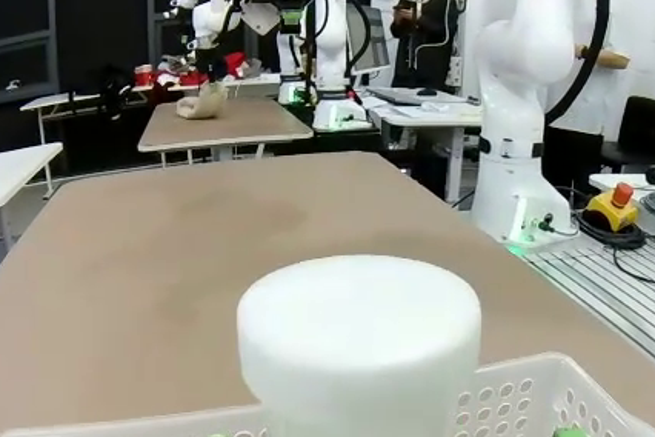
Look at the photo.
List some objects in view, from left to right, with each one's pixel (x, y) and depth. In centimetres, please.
- white table: [257, 122], 201.8 cm
- white table: [455, 119], 208.5 cm
- black chair: [571, 157], 270.4 cm

